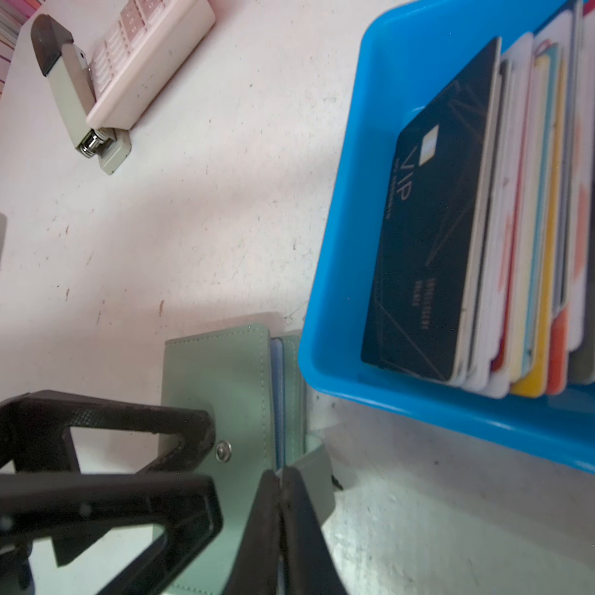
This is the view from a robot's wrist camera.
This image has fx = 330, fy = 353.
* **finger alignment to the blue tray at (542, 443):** right: 2.4 inches, then up: 1.0 inches
